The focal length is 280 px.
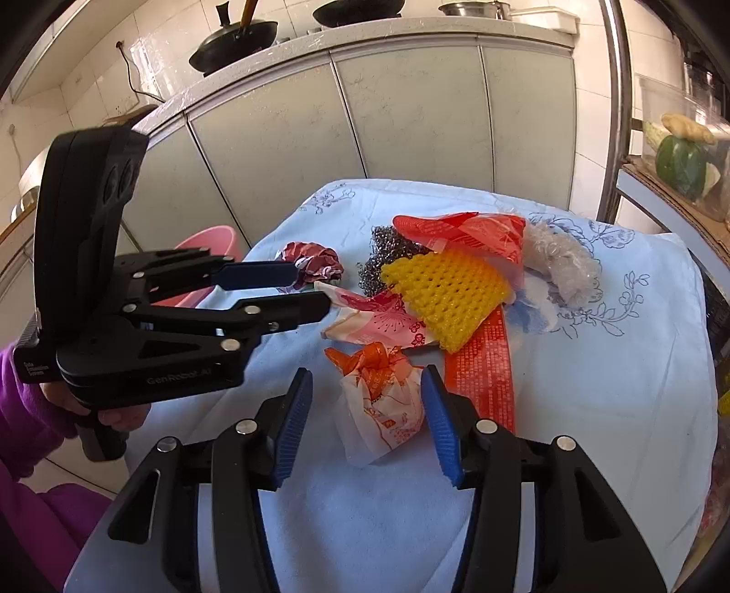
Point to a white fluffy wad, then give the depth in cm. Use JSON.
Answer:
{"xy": [562, 260], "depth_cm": 17.4}

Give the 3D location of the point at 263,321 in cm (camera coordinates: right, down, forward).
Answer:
(-4.9, 1.0, 12.7)

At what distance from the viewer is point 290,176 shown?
0.682 m

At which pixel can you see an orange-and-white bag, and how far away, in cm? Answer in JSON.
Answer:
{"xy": [387, 402], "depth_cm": 13.4}

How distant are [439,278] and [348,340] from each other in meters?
0.074

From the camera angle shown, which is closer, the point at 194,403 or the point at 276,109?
the point at 194,403

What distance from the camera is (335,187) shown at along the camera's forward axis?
37.8 cm

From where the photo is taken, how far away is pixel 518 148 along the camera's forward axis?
2.278ft

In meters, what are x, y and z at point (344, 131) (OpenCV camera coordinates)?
(-0.055, -0.433, 0.620)

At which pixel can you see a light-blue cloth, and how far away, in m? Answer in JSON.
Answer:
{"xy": [594, 387], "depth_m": 0.135}

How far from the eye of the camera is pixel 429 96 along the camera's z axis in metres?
0.575

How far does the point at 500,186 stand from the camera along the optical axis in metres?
0.789

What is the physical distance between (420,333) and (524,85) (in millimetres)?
863

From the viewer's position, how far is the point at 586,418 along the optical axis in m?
0.124

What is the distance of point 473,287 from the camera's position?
0.517 ft

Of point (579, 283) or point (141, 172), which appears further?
point (141, 172)

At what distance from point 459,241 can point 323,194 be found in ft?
0.852

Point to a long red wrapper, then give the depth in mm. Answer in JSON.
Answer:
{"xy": [484, 370], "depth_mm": 147}

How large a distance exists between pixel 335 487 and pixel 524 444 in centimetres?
11.7

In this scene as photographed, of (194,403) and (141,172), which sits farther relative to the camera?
(141,172)

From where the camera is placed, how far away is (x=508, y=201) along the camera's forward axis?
267 millimetres
